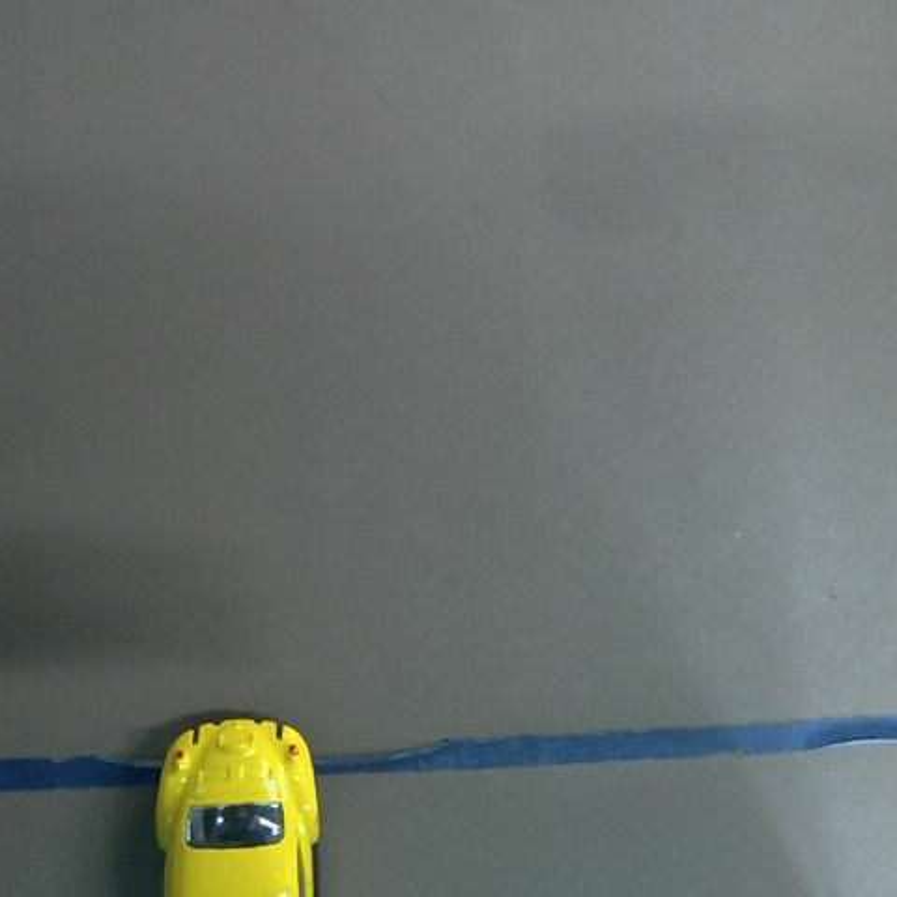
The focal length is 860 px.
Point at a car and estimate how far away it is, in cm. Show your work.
Position in the image: (238, 798)
Endpoints: (156, 807), (318, 807)
Size in pixels = 318 - 156 = 162 px
True size ~ 4.6 cm
Depth = focal length * true size / size in pixels = 860 * 4.6 / 162 = 24.4 cm
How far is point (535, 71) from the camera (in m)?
0.273
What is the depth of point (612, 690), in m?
0.275
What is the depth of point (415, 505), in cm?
27.1
